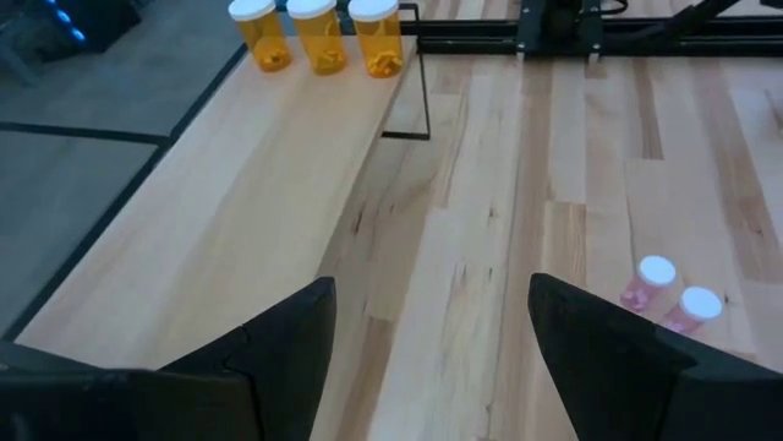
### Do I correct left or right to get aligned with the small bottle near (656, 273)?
Right

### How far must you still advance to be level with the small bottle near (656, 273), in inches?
~7.6in

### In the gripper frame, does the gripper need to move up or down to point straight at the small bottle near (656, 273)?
Down

